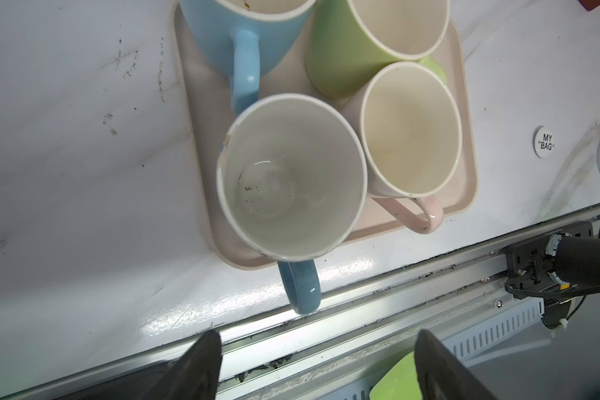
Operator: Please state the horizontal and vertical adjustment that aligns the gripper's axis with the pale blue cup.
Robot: 3.6 cm to the left, 10.7 cm up
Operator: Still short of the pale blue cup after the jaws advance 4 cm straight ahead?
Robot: Yes
